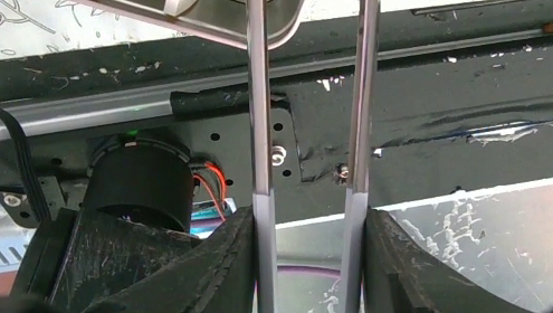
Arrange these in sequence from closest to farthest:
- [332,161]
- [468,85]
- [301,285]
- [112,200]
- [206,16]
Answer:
1. [206,16]
2. [112,200]
3. [468,85]
4. [332,161]
5. [301,285]

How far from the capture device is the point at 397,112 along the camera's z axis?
12.36 inches

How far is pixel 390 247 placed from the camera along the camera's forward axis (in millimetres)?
102

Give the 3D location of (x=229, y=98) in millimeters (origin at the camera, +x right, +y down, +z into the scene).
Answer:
(-28, -36, 303)

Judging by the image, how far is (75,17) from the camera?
10.31 inches

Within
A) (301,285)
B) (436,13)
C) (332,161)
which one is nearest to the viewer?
(436,13)

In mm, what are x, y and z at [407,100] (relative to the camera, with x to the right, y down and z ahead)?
(86, -37, 309)

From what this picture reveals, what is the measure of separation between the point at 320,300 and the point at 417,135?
197 millimetres

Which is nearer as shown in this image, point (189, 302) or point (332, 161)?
point (189, 302)

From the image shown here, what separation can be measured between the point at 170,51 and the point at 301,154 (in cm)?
10.7

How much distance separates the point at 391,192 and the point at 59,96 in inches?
9.28

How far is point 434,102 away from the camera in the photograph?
0.311 meters

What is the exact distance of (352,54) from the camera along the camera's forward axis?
29.8 cm

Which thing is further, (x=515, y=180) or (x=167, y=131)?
(x=515, y=180)

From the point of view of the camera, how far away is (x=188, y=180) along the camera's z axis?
30.9 cm

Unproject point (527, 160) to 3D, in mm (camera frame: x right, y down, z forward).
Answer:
(191, 3, 347)

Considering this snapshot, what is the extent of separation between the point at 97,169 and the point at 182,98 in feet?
0.209

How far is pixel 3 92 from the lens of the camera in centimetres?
31.1

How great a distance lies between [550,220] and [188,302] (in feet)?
1.348

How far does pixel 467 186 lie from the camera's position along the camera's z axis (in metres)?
0.360

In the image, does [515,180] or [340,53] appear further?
[515,180]

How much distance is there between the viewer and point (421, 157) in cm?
33.8

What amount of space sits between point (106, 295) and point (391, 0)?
207 mm
